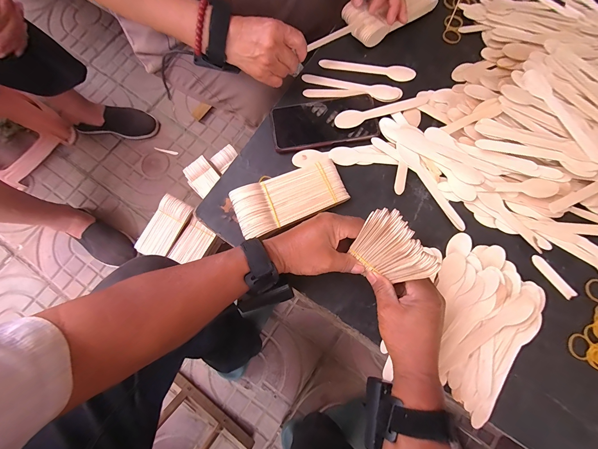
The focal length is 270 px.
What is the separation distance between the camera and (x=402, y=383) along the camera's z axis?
27.0cm

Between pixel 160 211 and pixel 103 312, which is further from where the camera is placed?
pixel 160 211

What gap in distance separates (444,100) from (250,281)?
1.361ft

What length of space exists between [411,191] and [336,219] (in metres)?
0.160

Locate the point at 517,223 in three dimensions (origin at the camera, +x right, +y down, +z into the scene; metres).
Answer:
(0.312, -0.002, 0.384)

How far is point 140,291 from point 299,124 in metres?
0.303

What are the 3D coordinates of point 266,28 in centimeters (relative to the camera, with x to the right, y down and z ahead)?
(-4.3, -26.4, 36.2)

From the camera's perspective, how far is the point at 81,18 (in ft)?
3.770

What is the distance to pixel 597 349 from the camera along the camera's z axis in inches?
13.76

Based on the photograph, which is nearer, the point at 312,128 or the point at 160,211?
the point at 312,128

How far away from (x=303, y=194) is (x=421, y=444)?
0.973 ft

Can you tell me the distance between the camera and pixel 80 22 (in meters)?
1.148

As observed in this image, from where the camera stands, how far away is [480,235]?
384mm

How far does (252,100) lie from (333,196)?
0.259m

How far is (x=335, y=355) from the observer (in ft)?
2.470

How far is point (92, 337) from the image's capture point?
223mm

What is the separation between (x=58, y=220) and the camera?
72.9cm

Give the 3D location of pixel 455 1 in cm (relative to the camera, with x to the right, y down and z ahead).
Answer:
(29.0, -41.1, 49.7)

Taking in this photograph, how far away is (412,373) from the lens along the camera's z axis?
267 millimetres

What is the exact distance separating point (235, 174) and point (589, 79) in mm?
556

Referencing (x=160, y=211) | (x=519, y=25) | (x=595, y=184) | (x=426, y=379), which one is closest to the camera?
(x=426, y=379)

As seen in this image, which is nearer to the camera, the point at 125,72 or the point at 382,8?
the point at 382,8

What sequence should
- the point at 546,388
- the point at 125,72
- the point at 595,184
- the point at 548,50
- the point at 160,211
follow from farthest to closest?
the point at 125,72, the point at 160,211, the point at 548,50, the point at 595,184, the point at 546,388
